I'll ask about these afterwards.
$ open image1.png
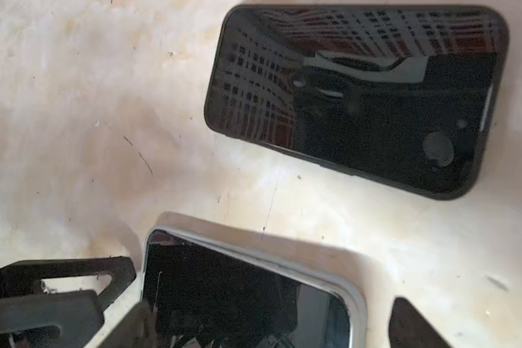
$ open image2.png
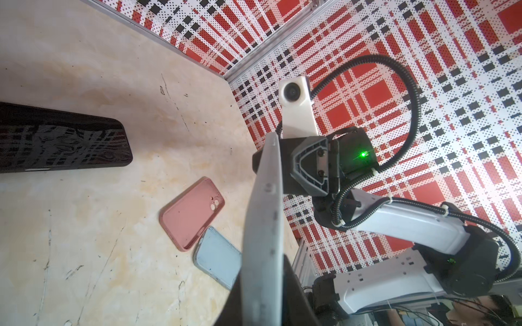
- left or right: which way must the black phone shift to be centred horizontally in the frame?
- right
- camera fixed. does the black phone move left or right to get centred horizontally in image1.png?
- left
